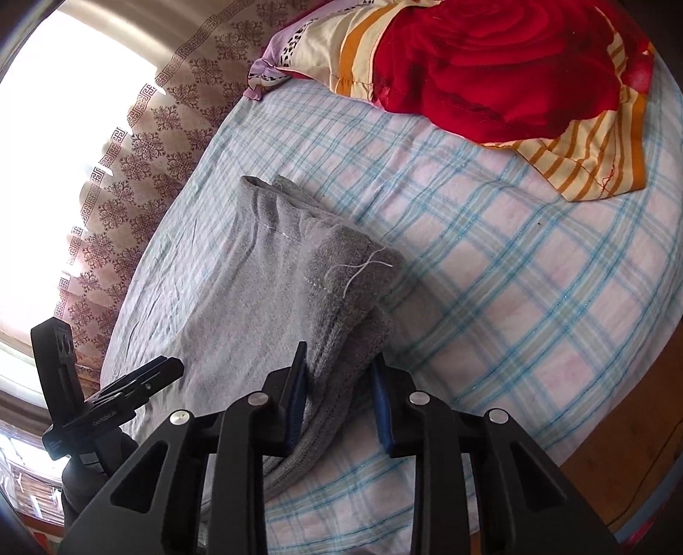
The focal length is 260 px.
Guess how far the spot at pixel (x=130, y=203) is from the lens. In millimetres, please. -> 682
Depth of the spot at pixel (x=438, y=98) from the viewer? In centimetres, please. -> 13.4
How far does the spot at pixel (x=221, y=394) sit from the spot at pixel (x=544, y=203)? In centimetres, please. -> 28.0
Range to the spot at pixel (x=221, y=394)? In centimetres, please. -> 21.5
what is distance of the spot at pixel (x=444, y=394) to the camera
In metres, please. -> 0.101
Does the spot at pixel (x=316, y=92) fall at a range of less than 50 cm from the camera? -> Yes.
